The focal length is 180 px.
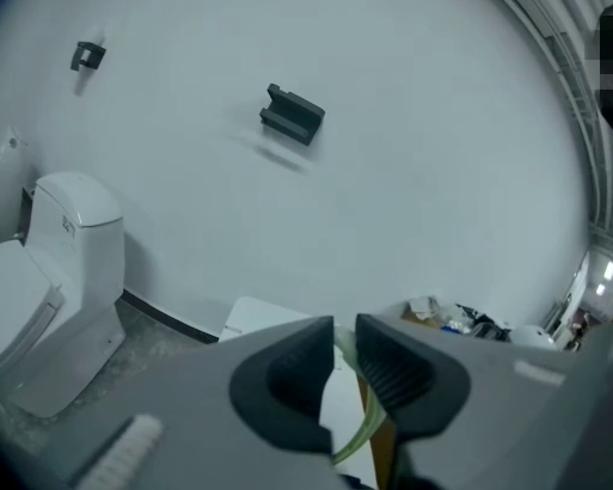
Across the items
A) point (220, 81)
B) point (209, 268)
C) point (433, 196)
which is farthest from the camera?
point (209, 268)

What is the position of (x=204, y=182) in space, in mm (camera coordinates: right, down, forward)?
(-364, -212, 591)

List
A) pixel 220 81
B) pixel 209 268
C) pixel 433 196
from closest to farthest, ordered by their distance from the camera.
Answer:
pixel 220 81 < pixel 433 196 < pixel 209 268

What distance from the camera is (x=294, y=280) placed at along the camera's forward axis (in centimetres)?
73.0

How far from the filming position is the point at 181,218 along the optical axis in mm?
638

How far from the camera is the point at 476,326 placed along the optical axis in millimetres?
545

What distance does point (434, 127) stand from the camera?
480 millimetres

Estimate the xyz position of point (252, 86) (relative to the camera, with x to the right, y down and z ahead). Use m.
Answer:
(-0.200, -0.508, 0.467)

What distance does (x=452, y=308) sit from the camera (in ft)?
2.315

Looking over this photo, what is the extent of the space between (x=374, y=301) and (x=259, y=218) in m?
0.610

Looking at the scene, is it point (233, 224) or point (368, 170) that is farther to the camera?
point (233, 224)

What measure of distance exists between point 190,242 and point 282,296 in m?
0.428

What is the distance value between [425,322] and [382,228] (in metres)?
0.470

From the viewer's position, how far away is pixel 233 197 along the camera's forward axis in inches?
24.04

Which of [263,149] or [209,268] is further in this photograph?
[209,268]

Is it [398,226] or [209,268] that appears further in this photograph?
[209,268]

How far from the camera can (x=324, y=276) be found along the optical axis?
723 millimetres

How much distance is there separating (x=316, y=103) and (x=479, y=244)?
988 millimetres

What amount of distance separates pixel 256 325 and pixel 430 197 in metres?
0.774

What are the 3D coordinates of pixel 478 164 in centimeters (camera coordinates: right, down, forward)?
(73.5, -34.5, 51.3)

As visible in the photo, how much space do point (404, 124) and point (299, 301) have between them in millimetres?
814

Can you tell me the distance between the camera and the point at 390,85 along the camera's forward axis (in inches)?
17.23

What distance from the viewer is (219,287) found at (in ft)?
2.454
